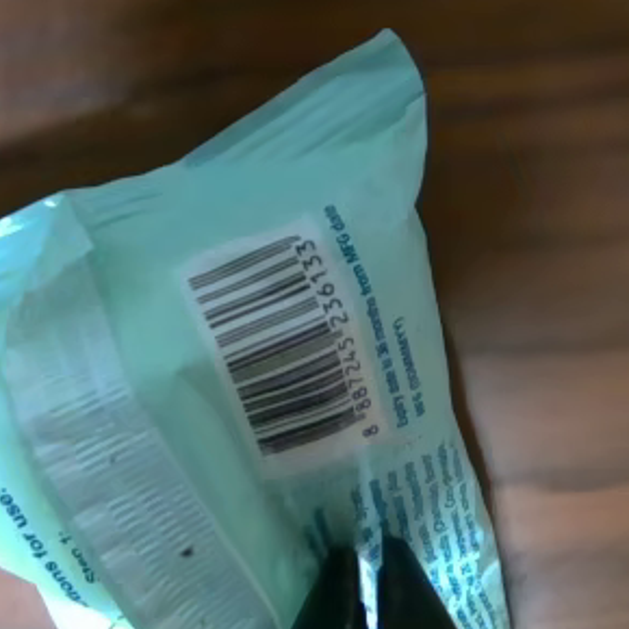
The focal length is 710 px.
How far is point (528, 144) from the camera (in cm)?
9.1
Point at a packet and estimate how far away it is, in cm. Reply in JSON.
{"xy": [230, 324], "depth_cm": 8.6}
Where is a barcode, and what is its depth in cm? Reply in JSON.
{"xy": [274, 313], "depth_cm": 8.6}
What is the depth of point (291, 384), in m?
0.090
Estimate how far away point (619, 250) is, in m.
0.098
